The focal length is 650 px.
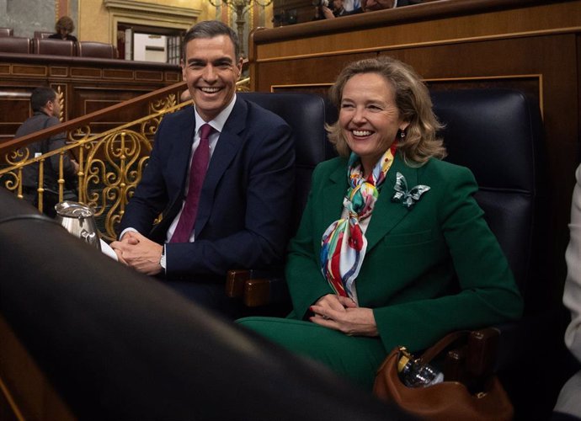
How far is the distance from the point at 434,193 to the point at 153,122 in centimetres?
582

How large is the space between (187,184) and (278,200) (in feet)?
1.05

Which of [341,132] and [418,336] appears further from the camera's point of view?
[341,132]

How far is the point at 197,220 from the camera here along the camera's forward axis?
1.94 m

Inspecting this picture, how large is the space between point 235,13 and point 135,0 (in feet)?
6.15

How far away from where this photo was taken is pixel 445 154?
1592 mm

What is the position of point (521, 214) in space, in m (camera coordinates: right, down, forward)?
(0.53, 0.01, 1.49)

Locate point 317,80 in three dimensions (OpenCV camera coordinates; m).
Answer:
(0.10, -0.48, 2.41)

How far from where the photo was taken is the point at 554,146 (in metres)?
1.68

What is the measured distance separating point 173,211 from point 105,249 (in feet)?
1.34

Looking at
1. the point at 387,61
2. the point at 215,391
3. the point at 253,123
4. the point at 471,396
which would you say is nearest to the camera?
the point at 215,391

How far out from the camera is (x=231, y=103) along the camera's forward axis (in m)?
2.01

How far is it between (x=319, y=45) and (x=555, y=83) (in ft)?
3.13

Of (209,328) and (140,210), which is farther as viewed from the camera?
(140,210)

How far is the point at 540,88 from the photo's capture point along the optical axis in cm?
170

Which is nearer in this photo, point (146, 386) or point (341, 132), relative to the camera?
point (146, 386)

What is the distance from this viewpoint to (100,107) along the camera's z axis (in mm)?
7824

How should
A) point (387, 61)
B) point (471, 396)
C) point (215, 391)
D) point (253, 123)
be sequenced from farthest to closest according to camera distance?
point (253, 123) → point (387, 61) → point (471, 396) → point (215, 391)

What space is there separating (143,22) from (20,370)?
11.5 metres

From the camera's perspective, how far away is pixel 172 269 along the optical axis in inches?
72.7

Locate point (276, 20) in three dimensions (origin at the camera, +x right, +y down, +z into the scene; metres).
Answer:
(-0.19, -2.54, 8.71)

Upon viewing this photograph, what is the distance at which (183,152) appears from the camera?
2.02 m

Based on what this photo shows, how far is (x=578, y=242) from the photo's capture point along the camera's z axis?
120 cm
